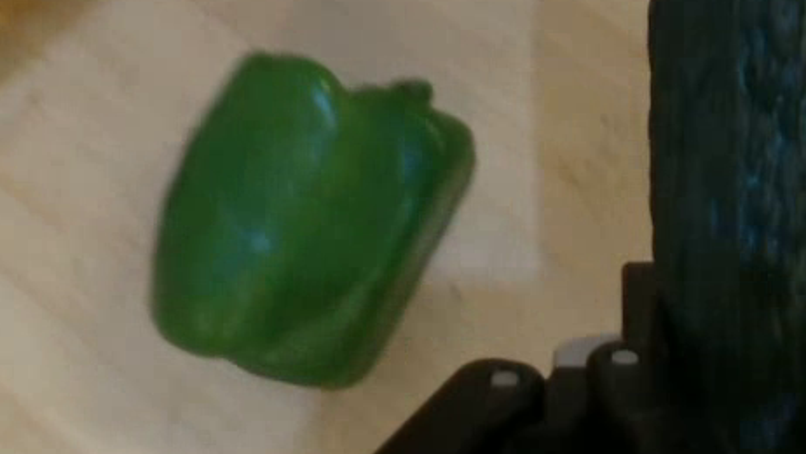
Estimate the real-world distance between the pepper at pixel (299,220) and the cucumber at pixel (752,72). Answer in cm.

14.3 cm

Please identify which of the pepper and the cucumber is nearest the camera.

the cucumber

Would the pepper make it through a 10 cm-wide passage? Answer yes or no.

yes

